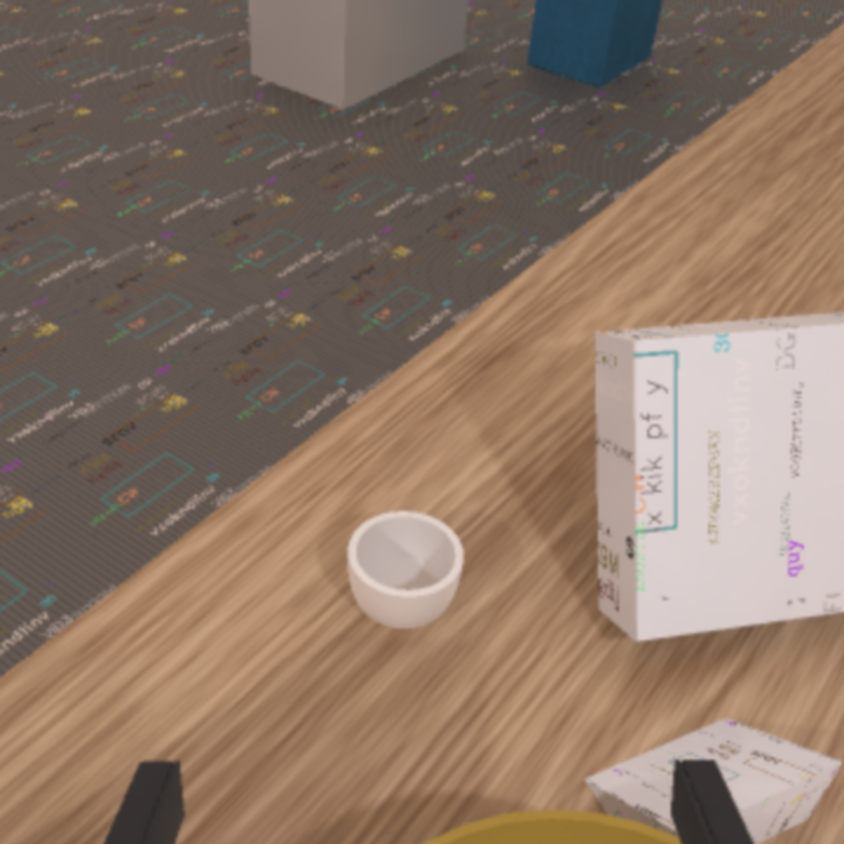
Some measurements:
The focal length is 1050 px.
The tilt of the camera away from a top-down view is 50°.
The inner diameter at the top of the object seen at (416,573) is 4.1 centimetres.
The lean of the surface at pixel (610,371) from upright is 0°.
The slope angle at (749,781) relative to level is 39°.
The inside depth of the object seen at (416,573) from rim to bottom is 2.2 centimetres.
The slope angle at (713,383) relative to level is 60°.
